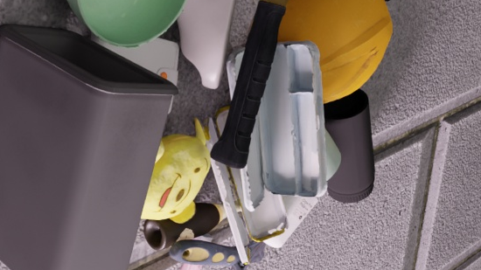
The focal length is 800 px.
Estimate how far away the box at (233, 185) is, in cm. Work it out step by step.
Edge pixels: (223, 107), (263, 243)
Actual size across the view ≈ 19.4 cm
Size in the image = √((263 - 223)² + (243 - 107)²) = 142 px
Depth = focal length × actual size / size in the image = 800 × 19.4 / 142 = 109.3 cm
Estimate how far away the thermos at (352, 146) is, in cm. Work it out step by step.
Edge pixels: (347, 96), (352, 202)
Actual size across the view ≈ 17.0 cm
Size in the image = √((352 - 347)² + (202 - 96)²) = 106 px
Depth = focal length × actual size / size in the image = 800 × 17.0 / 106 = 128.3 cm
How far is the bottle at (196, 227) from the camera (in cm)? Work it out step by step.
Edge pixels: (145, 237), (224, 211)
Actual size across the view ≈ 11.5 cm
Size in the image = √((224 - 145)² + (237 - 211)²) = 83 px
Depth = focal length × actual size / size in the image = 800 × 11.5 / 83 = 110.8 cm
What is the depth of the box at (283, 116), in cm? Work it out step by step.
Edge pixels: (279, 43), (305, 197)
Actual size across the view ≈ 19.7 cm
Size in the image = √((305 - 279)² + (197 - 43)²) = 156 px
Depth = focal length × actual size / size in the image = 800 × 19.7 / 156 = 101.0 cm
